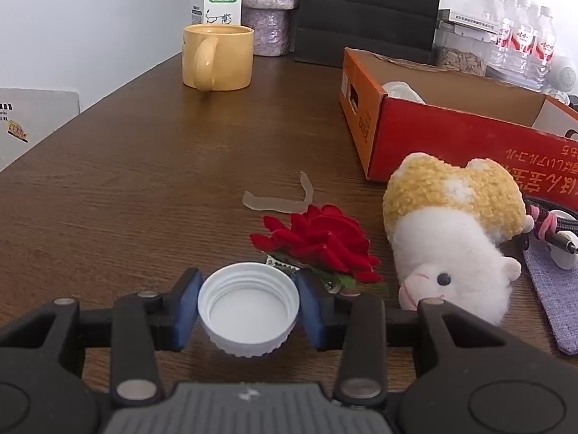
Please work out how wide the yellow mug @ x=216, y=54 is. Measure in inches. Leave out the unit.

3.6

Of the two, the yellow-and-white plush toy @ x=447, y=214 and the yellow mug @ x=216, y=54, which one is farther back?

yellow mug

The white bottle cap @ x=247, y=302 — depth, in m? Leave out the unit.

0.133

